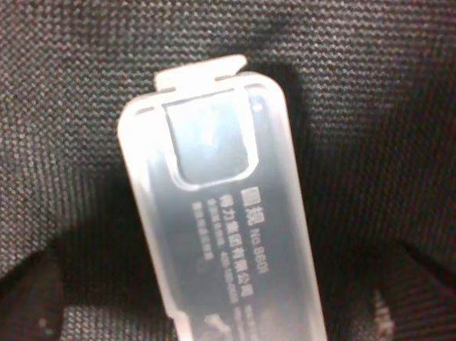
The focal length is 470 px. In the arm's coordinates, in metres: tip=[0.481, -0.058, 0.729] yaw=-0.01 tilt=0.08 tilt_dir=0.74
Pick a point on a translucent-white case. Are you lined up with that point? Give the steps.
Translucent-white case: pixel (222, 225)
Going straight down, the gripper lands at: (224, 272)
Error right in the image: about -0.002 m
Error up in the image: about 0.025 m
Image right, in the arm's axes = (cos(yaw), sin(yaw)) = (cos(-0.01), sin(-0.01)) = (1.000, -0.010)
Image up, in the arm's axes = (-sin(yaw), cos(yaw)) = (0.010, 1.000)
Move = error right * image right + error up * image up = -0.002 * (1.000, -0.010) + 0.025 * (0.010, 1.000) = (-0.002, 0.025) m
New position = tip + move = (0.481, -0.058) + (-0.002, 0.025) = (0.479, -0.033) m
Distance to move = sqrt((-0.002)^2 + 0.025^2) = 0.025 m
Lined up (within 0.02 m)? 0.025 >= 0.02, so no
